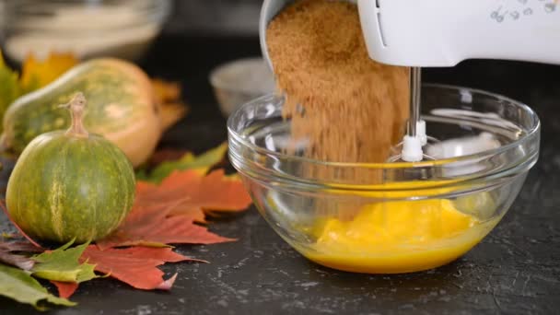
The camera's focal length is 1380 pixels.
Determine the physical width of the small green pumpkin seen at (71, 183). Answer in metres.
0.086 m.

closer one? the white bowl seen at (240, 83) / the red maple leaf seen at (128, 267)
The red maple leaf.

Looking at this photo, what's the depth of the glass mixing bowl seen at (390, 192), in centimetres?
89.2 cm.

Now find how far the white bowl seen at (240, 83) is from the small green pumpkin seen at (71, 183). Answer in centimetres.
38.4 cm.

